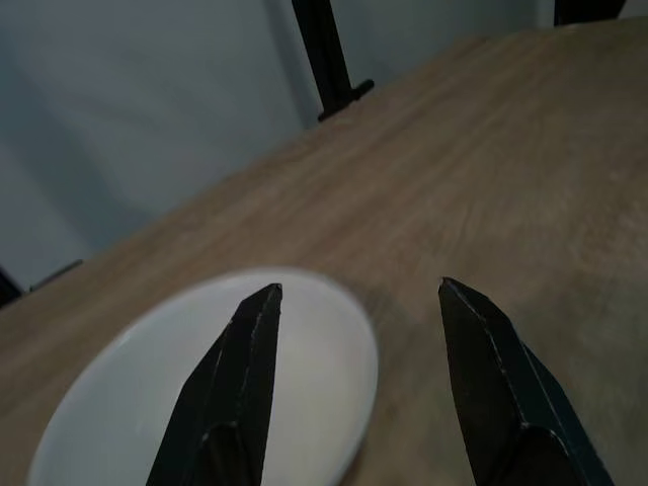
Question: From where this photo was taken, how far away is the spot at pixel (254, 252)? [centimetres] Reply in plain English.
Answer: 36.4 cm from the camera.

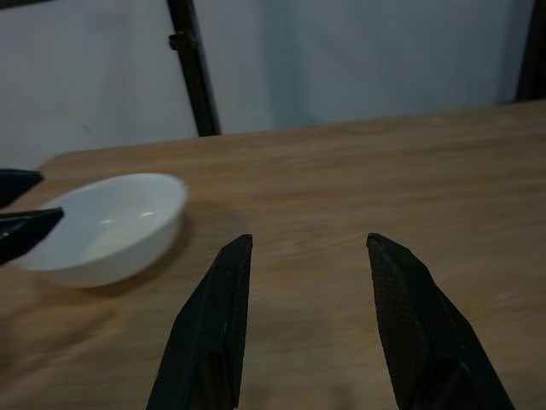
Question: From where this photo was taken, how far away is the spot at pixel (266, 214)? [centimetres] Reply in plain English.
Answer: 32.0 cm from the camera.

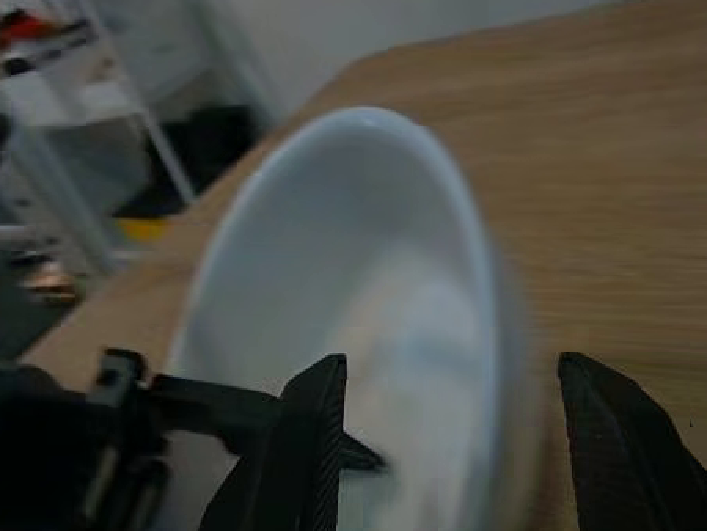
Question: From where this photo was taken, how far away is the spot at pixel (701, 365)? [centimetres] Reply in plain English.
Answer: 20.6 cm from the camera.

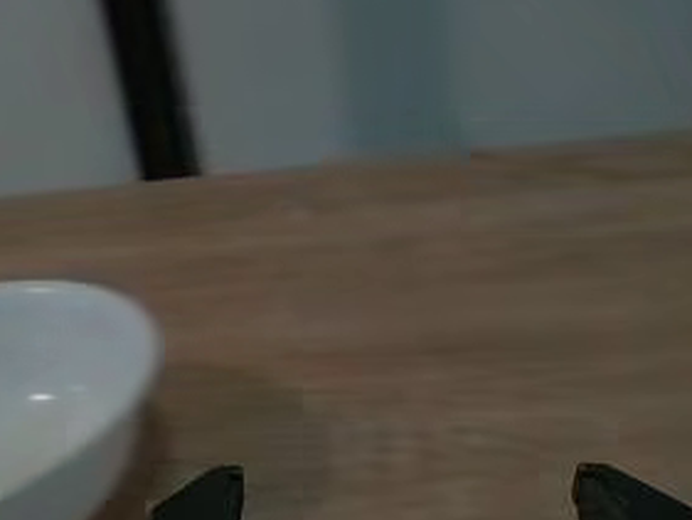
Question: From where this photo was taken, how far away is the spot at pixel (666, 412)? [centimetres] Reply in plain English.
Answer: 29.1 cm from the camera.

